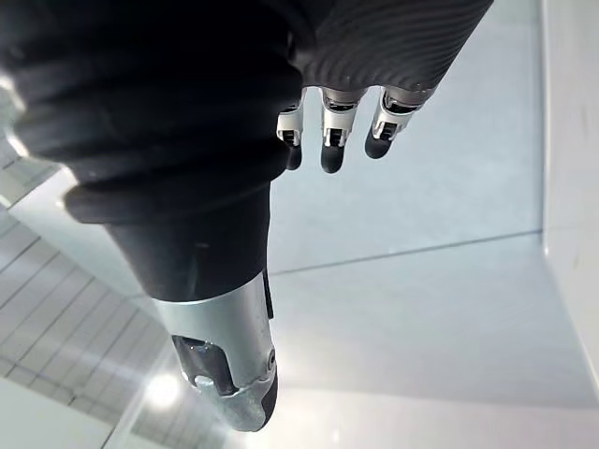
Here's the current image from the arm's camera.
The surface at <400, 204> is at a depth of 652 mm.
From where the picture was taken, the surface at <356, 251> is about 778 mm away.
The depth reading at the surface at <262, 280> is 72 mm.
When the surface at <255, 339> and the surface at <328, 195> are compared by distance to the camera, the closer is the surface at <255, 339>.
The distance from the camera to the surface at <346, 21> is 67 mm.
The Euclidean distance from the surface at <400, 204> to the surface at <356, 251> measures 186 mm.
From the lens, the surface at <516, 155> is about 503 mm away.
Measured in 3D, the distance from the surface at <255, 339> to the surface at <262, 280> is 17 mm.
